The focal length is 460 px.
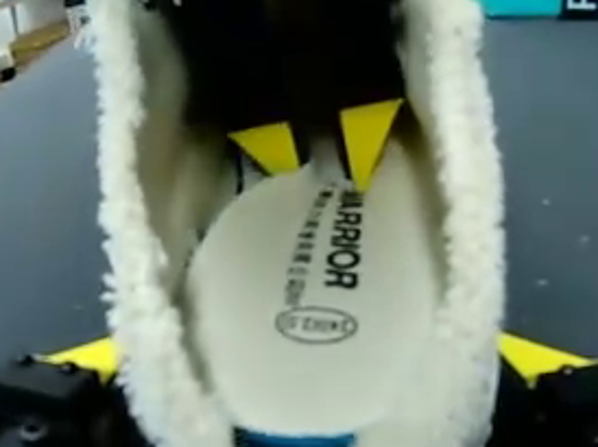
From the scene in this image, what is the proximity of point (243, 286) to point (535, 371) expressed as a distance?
6.6 cm

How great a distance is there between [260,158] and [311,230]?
0.122 ft

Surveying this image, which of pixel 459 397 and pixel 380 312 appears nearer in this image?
pixel 459 397

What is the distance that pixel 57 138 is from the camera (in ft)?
0.83

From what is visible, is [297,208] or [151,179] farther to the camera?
[297,208]

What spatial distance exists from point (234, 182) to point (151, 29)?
2.31 inches

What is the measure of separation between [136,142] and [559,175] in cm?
16.5

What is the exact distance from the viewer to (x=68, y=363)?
0.254 ft

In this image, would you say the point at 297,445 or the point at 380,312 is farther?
the point at 380,312

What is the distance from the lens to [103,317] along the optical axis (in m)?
0.14

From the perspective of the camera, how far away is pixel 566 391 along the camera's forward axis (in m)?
0.07

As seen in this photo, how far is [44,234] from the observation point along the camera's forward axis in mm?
176

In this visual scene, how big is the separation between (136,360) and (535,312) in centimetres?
10.8

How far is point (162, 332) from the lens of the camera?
0.08 m

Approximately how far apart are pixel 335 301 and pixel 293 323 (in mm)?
11

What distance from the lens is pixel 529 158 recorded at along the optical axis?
0.606 ft

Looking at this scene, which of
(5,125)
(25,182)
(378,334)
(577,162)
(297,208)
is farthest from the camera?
(5,125)

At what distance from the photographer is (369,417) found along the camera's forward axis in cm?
7.2

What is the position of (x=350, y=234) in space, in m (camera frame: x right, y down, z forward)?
(0.013, 0.003, 0.119)

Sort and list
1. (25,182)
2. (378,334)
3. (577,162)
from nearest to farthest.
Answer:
(378,334), (577,162), (25,182)

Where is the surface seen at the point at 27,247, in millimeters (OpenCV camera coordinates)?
(-114, 13, 169)

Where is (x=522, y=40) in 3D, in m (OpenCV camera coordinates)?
(0.184, -0.145, 0.320)

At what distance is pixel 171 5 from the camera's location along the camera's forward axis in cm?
11.9
